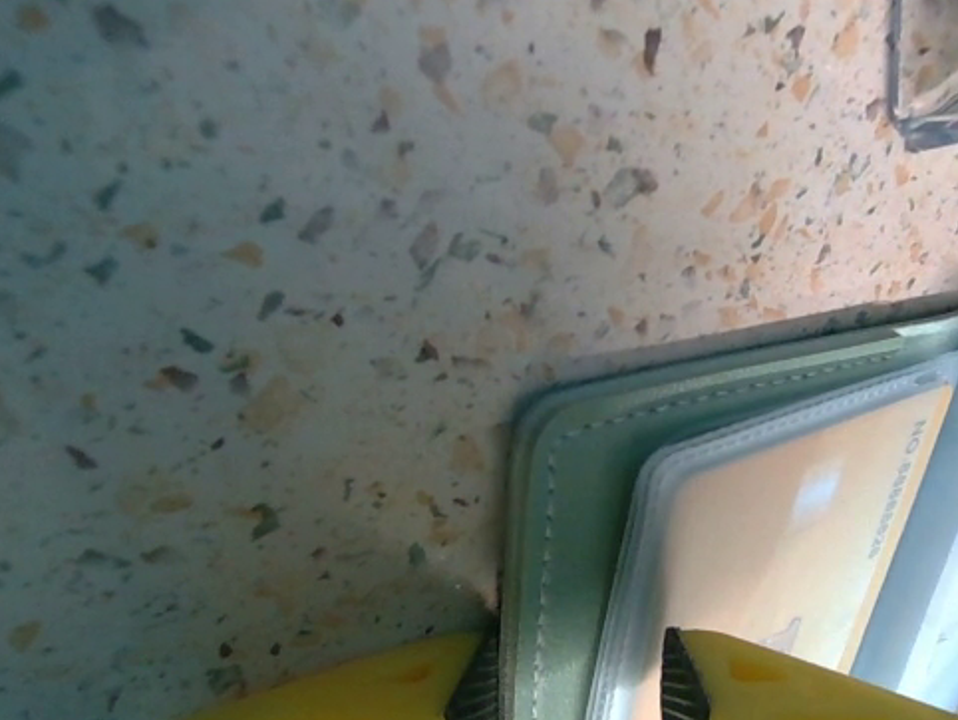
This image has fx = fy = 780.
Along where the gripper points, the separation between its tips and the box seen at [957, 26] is 2.9 cm.
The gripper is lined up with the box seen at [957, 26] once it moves 4.2 cm right and 6.9 cm up.
